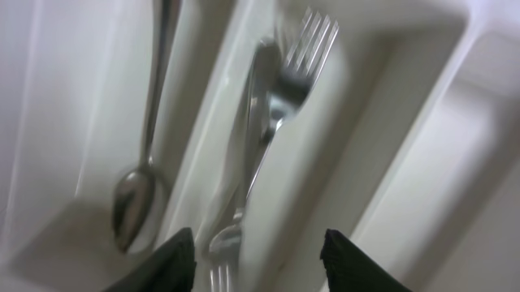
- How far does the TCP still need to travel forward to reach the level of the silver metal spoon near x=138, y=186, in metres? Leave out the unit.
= 0.090
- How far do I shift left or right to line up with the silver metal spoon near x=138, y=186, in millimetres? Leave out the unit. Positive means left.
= 88
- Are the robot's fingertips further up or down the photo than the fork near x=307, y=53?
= Down
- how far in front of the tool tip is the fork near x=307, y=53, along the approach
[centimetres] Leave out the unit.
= 11.0
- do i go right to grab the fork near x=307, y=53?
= Yes
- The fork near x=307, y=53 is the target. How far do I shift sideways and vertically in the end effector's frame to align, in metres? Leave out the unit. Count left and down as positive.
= [-0.032, -0.054]
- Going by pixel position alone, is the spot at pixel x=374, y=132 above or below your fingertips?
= Above
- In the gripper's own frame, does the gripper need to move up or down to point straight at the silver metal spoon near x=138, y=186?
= down
